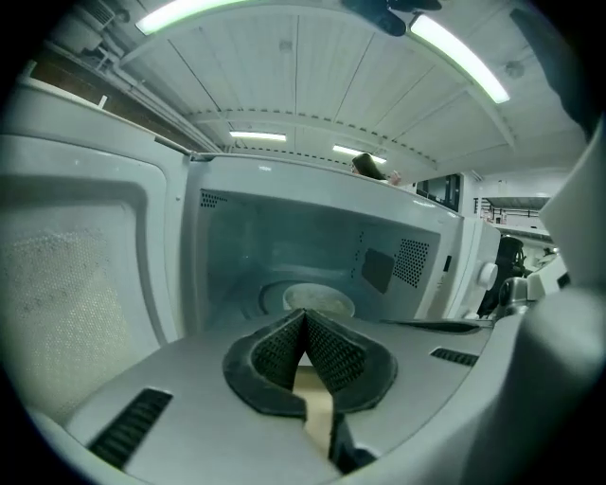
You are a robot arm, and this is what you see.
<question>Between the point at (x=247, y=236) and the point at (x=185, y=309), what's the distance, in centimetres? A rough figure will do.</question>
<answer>Around 24 cm.</answer>
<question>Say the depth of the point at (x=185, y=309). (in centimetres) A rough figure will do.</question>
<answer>Around 12 cm.</answer>
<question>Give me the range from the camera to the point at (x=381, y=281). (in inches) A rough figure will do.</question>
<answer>Around 10 in.</answer>
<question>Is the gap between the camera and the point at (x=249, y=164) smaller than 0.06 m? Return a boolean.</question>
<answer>False</answer>
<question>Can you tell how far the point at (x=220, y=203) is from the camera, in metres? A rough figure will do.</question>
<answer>Around 0.16 m.</answer>
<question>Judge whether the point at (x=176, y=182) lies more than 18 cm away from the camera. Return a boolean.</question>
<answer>False</answer>
